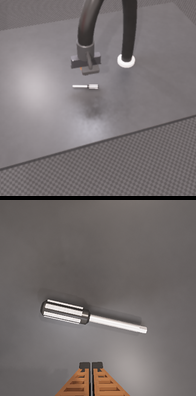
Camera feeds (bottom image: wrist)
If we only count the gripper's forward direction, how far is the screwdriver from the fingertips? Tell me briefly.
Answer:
6.5 centimeters forward.
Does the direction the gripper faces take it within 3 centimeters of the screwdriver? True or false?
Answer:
True.
